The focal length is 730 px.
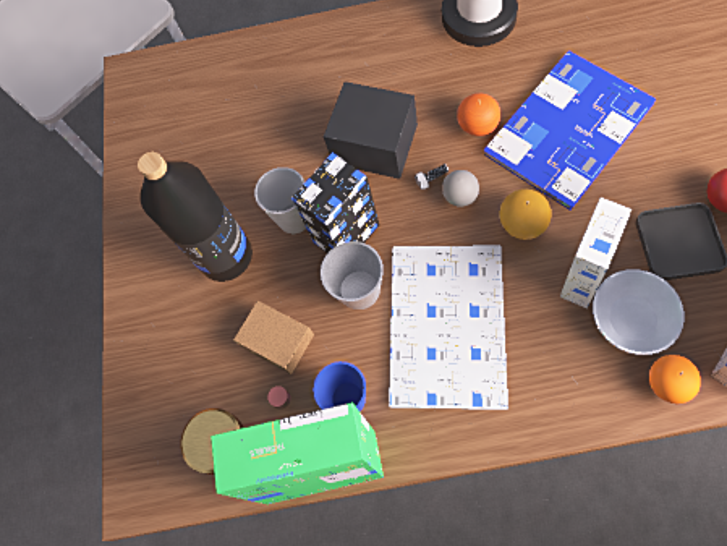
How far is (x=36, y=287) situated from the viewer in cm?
209.8

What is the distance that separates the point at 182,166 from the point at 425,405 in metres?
0.46

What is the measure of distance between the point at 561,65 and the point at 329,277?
1.737 feet

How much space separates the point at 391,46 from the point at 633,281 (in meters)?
0.57

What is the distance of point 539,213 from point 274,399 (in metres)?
0.46

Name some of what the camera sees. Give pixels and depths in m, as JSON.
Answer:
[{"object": "can", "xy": [201, 433], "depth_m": 1.039}, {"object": "book", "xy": [447, 328], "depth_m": 1.071}, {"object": "bottle", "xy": [193, 217], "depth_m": 0.942}, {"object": "cup", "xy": [353, 274], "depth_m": 1.122}]

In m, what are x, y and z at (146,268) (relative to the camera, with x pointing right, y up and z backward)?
(-0.344, 0.009, -1.173)

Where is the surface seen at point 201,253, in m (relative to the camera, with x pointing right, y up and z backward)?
(-0.228, 0.028, -1.035)

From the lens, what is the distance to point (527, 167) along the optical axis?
1.13 meters

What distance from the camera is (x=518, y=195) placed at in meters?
1.07

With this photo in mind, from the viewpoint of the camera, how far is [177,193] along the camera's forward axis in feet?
2.98

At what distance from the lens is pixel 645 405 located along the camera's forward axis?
39.84 inches

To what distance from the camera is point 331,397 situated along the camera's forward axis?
1057 mm

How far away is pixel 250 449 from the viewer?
828 mm

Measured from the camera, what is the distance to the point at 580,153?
113.0 cm

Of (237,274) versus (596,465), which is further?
(596,465)
